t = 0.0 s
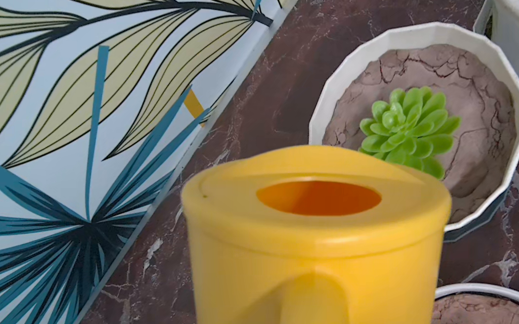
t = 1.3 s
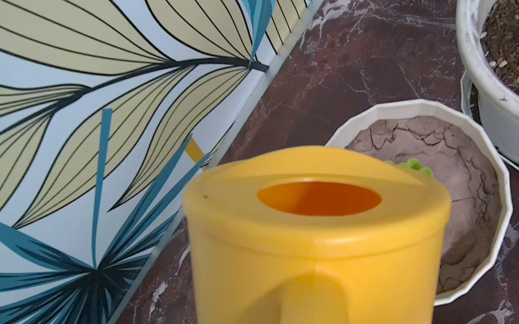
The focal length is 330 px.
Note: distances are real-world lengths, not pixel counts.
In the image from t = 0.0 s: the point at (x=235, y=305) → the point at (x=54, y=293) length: 52.5cm.
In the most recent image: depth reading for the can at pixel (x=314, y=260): 7.8cm.
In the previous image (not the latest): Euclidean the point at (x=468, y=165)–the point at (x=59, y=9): 37.1cm.
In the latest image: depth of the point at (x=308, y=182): 12.1cm.
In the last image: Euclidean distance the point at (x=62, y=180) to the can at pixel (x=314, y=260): 39.5cm.
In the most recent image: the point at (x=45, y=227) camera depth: 41.4cm.
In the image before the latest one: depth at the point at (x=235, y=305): 8.9cm.
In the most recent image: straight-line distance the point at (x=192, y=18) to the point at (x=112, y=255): 31.6cm.
